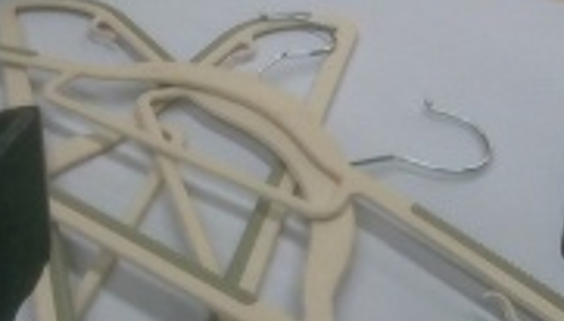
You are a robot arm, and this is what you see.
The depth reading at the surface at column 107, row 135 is 0.311 meters.
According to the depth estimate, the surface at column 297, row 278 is 0.257 meters from the camera.
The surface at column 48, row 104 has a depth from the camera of 0.328 meters.
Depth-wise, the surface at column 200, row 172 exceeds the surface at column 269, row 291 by 0.046 meters.
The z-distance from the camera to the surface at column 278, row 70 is 0.367 meters.
